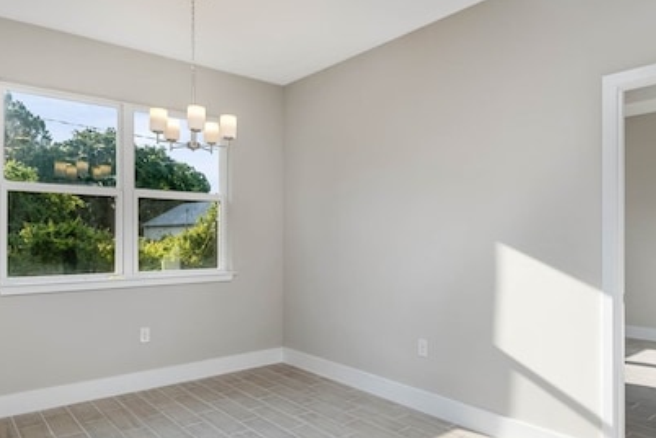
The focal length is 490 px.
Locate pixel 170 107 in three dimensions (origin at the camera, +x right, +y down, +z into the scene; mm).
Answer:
(-1455, -1035, 4725)

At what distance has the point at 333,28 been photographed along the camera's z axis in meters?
3.96

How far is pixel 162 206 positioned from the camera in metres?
4.72

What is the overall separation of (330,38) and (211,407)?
10.4 feet

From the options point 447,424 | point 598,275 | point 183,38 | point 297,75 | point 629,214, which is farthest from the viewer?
point 629,214

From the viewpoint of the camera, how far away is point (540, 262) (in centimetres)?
305

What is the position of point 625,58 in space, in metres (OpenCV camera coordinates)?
(1.69, -0.91, 2.71)

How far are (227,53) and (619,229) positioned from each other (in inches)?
138

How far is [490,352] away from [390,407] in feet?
3.35

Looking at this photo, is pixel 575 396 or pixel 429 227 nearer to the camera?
pixel 575 396

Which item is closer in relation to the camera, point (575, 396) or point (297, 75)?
point (575, 396)

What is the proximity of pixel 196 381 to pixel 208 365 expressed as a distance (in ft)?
0.68

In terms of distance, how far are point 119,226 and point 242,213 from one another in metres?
1.19

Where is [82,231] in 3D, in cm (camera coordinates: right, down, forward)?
(-205, 11, 426)

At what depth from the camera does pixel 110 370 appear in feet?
14.1

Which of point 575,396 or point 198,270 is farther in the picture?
point 198,270

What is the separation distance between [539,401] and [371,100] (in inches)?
109

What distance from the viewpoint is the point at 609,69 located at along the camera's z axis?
109 inches

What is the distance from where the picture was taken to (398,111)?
162 inches

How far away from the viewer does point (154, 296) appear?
455 cm

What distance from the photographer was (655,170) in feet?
20.7

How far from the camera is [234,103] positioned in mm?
5108

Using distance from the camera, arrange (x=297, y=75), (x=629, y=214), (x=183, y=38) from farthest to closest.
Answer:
(x=629, y=214) → (x=297, y=75) → (x=183, y=38)
